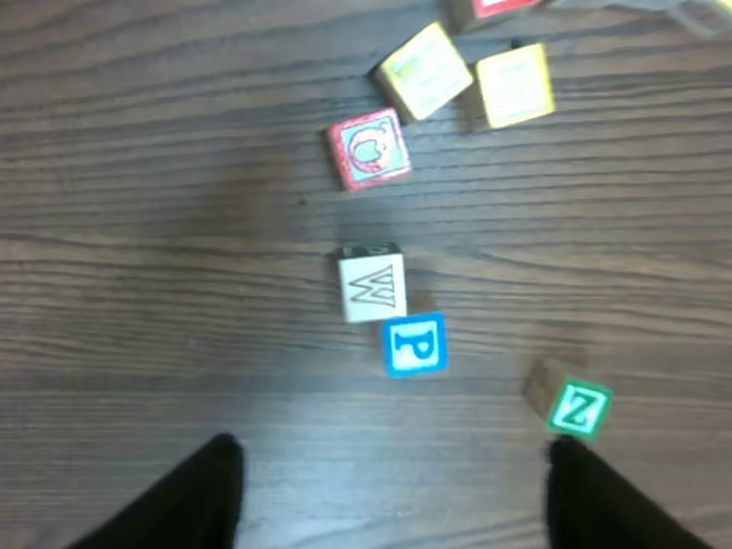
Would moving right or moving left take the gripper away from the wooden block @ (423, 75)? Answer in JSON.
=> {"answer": "left"}
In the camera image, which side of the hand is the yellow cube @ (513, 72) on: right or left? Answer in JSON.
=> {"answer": "right"}
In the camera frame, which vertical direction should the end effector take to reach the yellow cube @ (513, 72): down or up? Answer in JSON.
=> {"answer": "up"}
